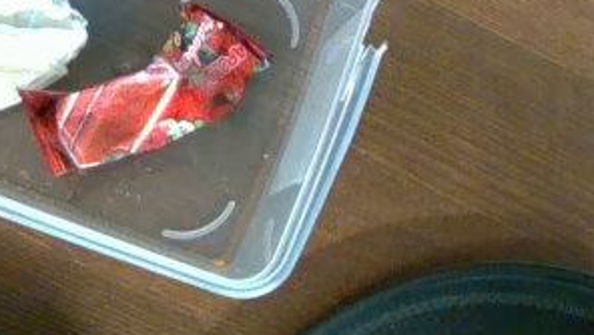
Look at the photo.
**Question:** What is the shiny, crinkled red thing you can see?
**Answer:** A snack or candy wrapper

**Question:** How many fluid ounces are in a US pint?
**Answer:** 16 fluid ounces

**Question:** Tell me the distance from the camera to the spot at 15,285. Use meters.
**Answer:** That's 0.304 meters.

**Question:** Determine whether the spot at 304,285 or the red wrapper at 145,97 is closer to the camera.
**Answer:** That would be the red wrapper at 145,97.

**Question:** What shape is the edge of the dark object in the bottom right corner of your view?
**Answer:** Curved, like part of a circle

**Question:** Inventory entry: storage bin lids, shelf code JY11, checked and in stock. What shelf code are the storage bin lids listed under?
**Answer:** The storage bin lids are listed under shelf code JY11.

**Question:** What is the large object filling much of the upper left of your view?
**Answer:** A clear plastic container

